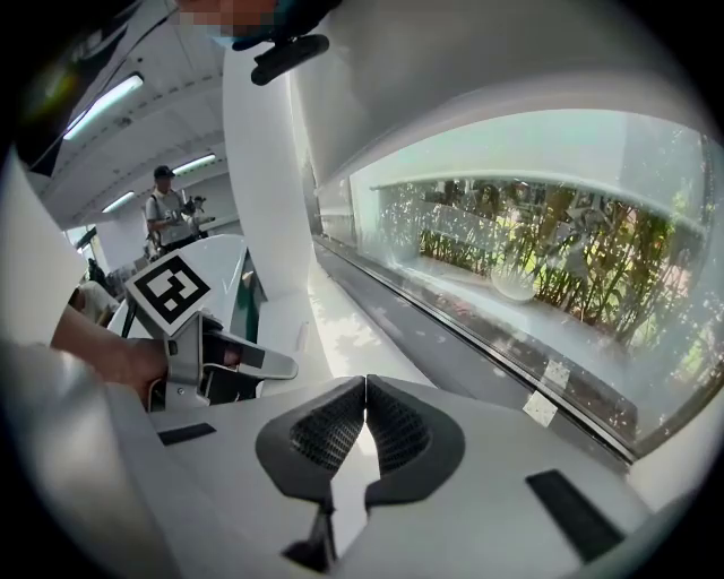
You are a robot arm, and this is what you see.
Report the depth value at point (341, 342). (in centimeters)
Estimated at 35.9 centimeters.
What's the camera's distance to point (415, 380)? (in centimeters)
Depth: 25.8 centimeters.
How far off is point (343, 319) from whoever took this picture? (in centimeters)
About 42.7 centimeters from the camera.
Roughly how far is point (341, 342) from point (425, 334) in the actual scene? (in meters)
The distance is about 0.178 meters.
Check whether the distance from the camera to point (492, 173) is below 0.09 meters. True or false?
False.
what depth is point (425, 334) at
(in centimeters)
Close to 28.3 centimeters.
